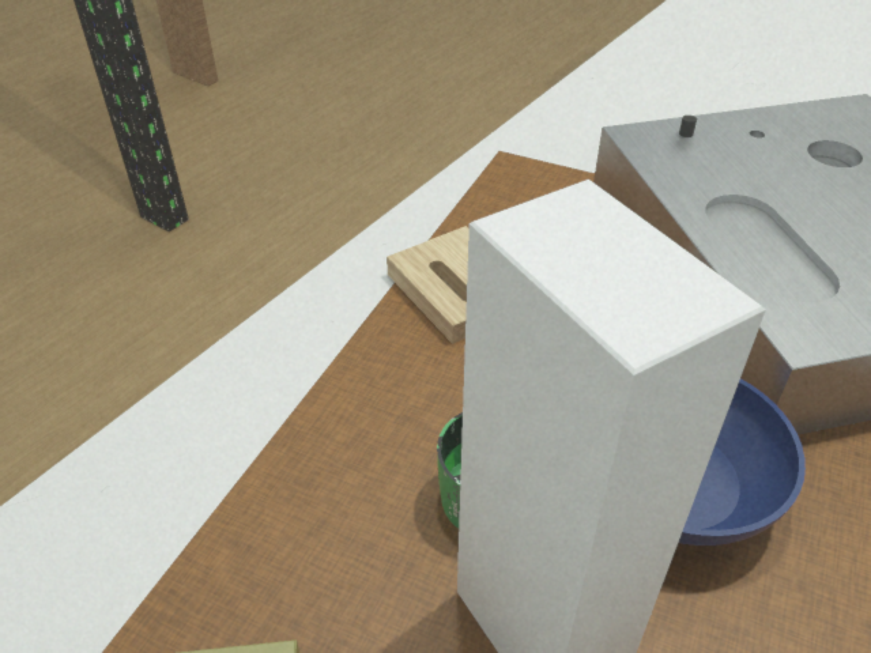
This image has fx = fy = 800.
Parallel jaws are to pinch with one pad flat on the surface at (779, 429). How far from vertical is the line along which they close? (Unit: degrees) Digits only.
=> 77
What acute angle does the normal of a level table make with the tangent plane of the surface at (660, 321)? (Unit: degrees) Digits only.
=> 90
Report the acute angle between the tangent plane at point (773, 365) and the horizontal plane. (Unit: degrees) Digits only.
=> 90
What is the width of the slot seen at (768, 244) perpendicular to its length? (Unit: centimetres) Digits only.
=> 4
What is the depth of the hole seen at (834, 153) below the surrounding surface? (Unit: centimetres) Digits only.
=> 1
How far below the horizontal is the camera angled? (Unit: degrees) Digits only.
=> 43
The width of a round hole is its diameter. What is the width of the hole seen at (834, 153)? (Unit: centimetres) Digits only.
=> 3
